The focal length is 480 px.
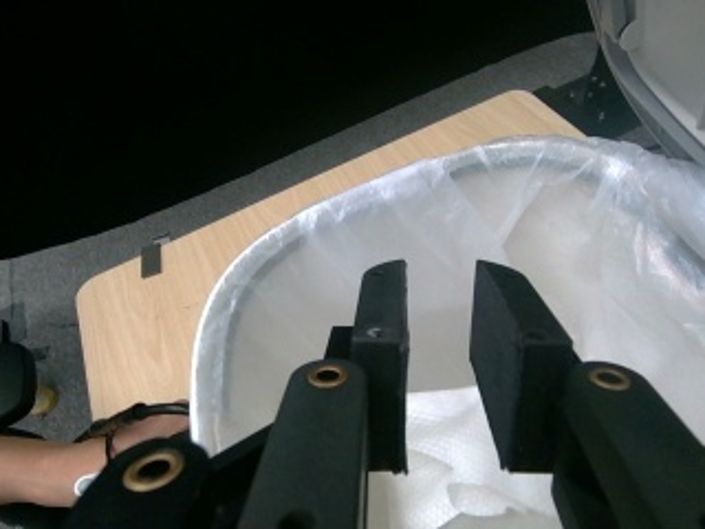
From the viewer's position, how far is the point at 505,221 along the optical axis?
23.3 centimetres

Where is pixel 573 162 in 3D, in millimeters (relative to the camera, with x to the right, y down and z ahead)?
(101, -47, 211)

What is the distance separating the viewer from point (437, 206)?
225 mm

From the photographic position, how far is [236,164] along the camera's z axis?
1358 millimetres

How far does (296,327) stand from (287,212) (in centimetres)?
34.4

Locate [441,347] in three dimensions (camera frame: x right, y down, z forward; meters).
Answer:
(0.050, 0.046, 0.266)

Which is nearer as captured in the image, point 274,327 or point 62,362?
point 274,327

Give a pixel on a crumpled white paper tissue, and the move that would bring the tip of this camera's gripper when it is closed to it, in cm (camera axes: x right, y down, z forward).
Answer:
[443, 463], offset (3.7, 11.2, 16.9)

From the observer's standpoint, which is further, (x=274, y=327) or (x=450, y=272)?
(x=450, y=272)

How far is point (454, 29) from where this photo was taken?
4.464 feet

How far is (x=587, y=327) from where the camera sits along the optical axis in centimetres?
25.6

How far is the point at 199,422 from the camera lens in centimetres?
16.9

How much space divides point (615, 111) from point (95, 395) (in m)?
1.641

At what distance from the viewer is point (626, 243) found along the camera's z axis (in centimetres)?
19.8

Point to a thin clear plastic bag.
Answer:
(697, 254)

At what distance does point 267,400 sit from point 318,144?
132.2 centimetres

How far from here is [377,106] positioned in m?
1.439

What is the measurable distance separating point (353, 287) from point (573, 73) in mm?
1686

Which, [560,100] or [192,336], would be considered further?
[560,100]
